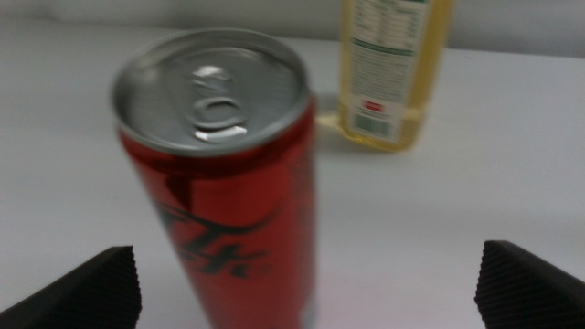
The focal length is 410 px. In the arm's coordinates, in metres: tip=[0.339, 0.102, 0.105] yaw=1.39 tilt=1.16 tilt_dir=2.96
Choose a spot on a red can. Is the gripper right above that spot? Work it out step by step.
Red can: pixel (214, 103)
Spot straight below the gripper: below the image
Gap right in the image ≈ -0.030 m
Gap up in the image ≈ 0.042 m
Image right, in the arm's axes = (cos(yaw), sin(yaw)) = (cos(1.39), sin(1.39)) = (0.180, 0.984)
Image up, in the arm's axes = (-sin(yaw), cos(yaw)) = (-0.984, 0.180)
Move = gap right · image right + gap up · image up = -0.030 · (0.180, 0.984) + 0.042 · (-0.984, 0.180) = (-0.047, -0.022) m
Goal = tip + move = (0.339, 0.102) + (-0.047, -0.022) = (0.292, 0.080) m
Distance to move = √((-0.047)² + (-0.022)²) = 0.052 m
Lined up (within 0.02 m)? 0.052 ≥ 0.02, so no
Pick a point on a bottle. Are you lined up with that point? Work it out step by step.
Bottle: pixel (395, 30)
Spot straight below the gripper: below the image
Gap right in the image ≈ 0.050 m
Gap up in the image ≈ 0.154 m
Image right, in the arm's axes = (cos(yaw), sin(yaw)) = (cos(1.39), sin(1.39)) = (0.180, 0.984)
Image up, in the arm's axes = (-sin(yaw), cos(yaw)) = (-0.984, 0.180)
Move = gap right · image right + gap up · image up = 0.050 · (0.180, 0.984) + 0.154 · (-0.984, 0.180) = (-0.143, 0.077) m
Goal = tip + move = (0.339, 0.102) + (-0.143, 0.077) = (0.196, 0.179) m
Distance to move = √((-0.143)² + 0.077²) = 0.162 m
Lined up (within 0.02 m)? 0.162 ≥ 0.02, so no
